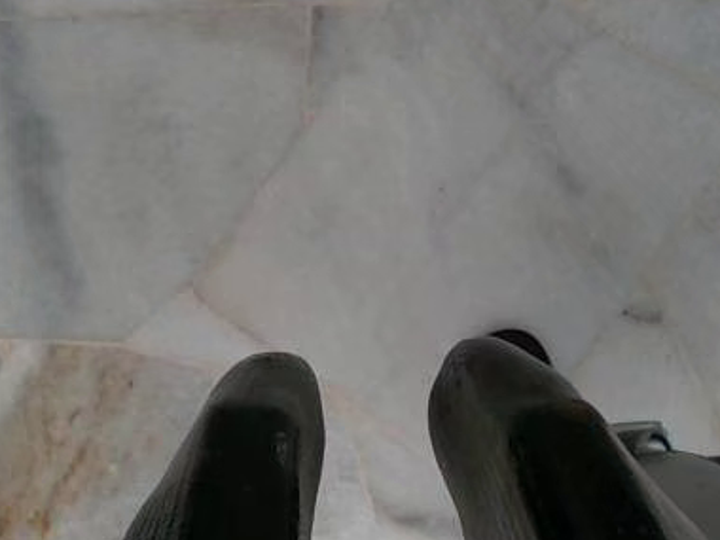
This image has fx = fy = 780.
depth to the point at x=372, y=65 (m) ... 0.71
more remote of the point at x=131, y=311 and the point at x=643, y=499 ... point at x=131, y=311
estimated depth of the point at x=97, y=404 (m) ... 0.73
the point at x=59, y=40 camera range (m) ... 0.76
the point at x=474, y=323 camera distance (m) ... 0.68
